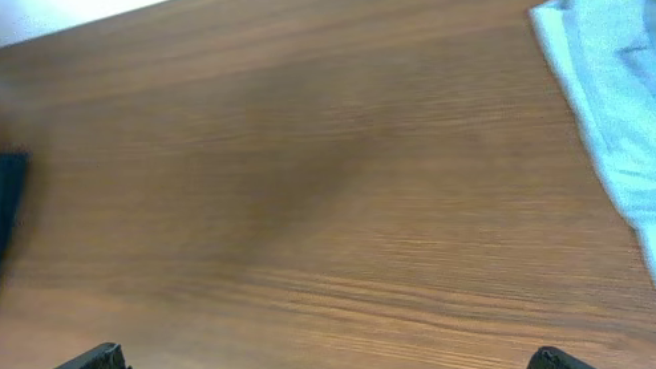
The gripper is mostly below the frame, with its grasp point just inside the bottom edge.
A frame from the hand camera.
Left or right of the claw is the fabric located at (647,33)?

Right

I'm the arm. In my wrist camera, how far is the fabric located at (647,33) above or below where I'm pointing? Answer in inches.

Up 2.3 inches

By how much should the gripper move forward to bring its tips level with the fabric located at (647,33)? Answer in inches.

11.0 inches

